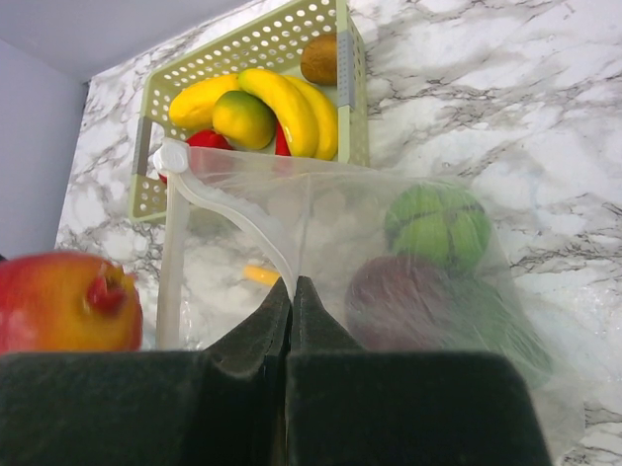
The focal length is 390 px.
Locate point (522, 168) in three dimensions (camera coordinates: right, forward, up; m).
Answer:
(0.183, 0.332, 0.056)

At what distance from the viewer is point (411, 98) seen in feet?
1.321

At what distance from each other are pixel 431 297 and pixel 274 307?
0.243 metres

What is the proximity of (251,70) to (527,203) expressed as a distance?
1.042 ft

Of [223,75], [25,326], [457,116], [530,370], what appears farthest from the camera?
[223,75]

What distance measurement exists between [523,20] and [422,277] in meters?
0.263

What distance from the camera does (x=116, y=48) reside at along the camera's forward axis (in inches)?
27.91

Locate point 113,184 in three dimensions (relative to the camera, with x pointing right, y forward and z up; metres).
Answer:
(-0.331, 0.646, 0.082)

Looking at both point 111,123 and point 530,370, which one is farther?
point 111,123

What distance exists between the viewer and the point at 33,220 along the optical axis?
71.9 cm

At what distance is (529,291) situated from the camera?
309 mm

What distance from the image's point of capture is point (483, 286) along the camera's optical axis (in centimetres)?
32.1

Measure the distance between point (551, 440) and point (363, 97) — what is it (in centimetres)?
34.7

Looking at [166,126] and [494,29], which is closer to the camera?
[494,29]

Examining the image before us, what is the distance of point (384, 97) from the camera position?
16.53 inches

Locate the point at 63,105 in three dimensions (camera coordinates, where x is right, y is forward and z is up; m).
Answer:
(-0.501, 0.780, 0.259)

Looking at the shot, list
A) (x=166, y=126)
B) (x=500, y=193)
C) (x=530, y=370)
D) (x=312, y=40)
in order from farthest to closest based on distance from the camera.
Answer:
(x=166, y=126) > (x=312, y=40) > (x=500, y=193) > (x=530, y=370)

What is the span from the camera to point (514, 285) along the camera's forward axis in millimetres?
315

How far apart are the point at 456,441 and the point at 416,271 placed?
1.018 ft

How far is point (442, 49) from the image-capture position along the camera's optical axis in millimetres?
397

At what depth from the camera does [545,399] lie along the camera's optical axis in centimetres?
28.7

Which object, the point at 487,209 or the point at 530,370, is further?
the point at 487,209
